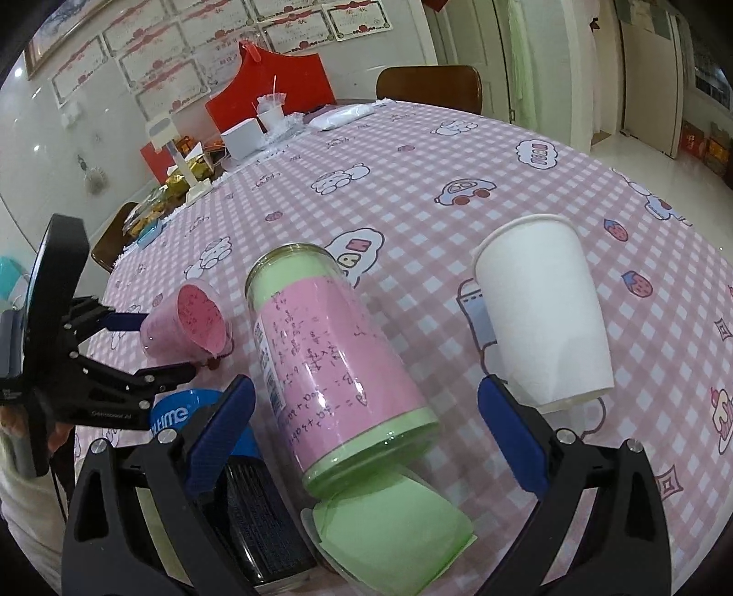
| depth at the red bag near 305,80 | 0.718 m. |
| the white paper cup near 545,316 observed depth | 0.103 m. |
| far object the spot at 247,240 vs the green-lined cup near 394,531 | The spot at 247,240. |
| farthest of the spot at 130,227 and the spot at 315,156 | The spot at 130,227. |
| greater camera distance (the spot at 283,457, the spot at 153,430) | The spot at 283,457. |
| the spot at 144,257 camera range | 0.427 m. |
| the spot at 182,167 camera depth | 0.499 m. |
